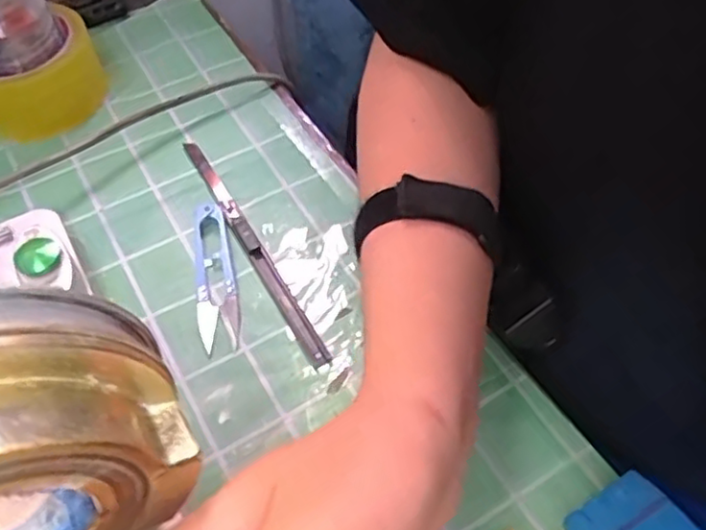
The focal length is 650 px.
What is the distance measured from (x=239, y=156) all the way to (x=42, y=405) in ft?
1.04

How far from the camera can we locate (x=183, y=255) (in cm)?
40.7

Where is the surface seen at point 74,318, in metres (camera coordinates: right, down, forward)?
(-0.073, 0.014, 0.171)

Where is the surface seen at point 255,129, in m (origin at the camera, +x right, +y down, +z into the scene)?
(-0.070, -0.098, 0.470)

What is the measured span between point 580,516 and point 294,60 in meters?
0.62

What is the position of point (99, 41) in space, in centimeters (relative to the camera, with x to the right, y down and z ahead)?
(-20.6, -18.1, 52.8)

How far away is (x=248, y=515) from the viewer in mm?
195

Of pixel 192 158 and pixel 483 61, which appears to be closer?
pixel 483 61

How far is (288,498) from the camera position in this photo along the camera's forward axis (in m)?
0.19

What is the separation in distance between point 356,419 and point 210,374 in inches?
6.34

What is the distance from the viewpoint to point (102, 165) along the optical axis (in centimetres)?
45.4

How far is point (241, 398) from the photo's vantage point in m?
0.35

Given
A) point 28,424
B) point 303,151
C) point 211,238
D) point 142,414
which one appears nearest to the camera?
point 28,424

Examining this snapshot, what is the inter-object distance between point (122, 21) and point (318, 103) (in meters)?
0.30

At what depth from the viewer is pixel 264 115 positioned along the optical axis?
479 mm

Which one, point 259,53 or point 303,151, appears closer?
point 303,151

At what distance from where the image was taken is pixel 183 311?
38.2cm

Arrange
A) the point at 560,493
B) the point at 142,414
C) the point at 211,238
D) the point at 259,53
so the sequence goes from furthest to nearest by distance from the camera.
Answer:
1. the point at 259,53
2. the point at 211,238
3. the point at 560,493
4. the point at 142,414

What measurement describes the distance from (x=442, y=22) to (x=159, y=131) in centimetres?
22.7

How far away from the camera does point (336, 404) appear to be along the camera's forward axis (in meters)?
0.35

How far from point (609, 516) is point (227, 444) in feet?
0.61

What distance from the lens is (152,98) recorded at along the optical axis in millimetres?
487
